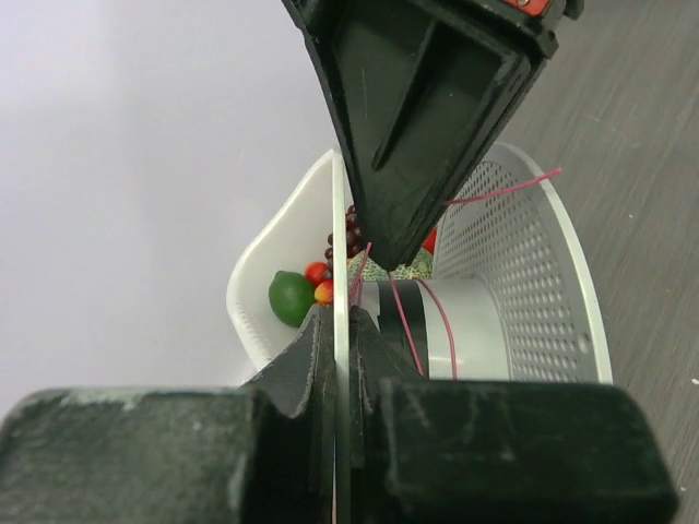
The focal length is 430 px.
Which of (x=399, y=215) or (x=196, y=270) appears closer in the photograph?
(x=399, y=215)

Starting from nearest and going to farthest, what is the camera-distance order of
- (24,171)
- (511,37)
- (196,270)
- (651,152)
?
1. (511,37)
2. (651,152)
3. (24,171)
4. (196,270)

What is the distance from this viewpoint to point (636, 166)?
17.90 inches

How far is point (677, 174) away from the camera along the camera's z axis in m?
0.42

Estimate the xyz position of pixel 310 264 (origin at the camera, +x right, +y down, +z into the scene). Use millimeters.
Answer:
(-58, 1, 630)

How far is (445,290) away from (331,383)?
9.8cm

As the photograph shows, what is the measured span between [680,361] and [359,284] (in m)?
0.31

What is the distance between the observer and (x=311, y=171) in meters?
0.61

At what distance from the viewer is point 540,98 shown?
60.1 centimetres

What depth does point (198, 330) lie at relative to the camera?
0.66 metres

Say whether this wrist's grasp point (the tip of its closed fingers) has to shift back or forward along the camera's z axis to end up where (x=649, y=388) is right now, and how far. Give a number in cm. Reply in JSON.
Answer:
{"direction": "forward", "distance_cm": 19.8}

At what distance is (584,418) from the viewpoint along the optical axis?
0.108 ft

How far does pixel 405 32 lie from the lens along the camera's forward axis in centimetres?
11.7

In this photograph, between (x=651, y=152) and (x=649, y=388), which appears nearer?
(x=649, y=388)

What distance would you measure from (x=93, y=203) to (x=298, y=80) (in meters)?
0.35

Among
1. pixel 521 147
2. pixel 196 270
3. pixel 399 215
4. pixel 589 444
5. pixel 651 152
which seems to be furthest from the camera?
pixel 196 270

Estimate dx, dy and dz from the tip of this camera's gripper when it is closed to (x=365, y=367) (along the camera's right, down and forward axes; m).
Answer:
(0.006, 0.004, -0.059)

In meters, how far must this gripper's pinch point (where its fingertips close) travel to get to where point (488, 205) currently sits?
0.08

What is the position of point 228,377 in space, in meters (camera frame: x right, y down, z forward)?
(-0.202, 0.187, 0.709)

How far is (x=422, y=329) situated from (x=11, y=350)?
583mm

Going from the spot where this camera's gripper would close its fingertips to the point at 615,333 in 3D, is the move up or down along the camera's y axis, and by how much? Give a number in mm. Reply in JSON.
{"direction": "down", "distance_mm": 44}

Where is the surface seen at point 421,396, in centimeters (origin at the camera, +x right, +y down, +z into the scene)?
(0.6, 1.1, 3.4)

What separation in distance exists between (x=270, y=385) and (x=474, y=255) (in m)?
0.14

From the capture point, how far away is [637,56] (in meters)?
0.53

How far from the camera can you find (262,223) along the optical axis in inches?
26.91

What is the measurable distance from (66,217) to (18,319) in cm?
13.8

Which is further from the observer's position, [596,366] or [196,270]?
[196,270]
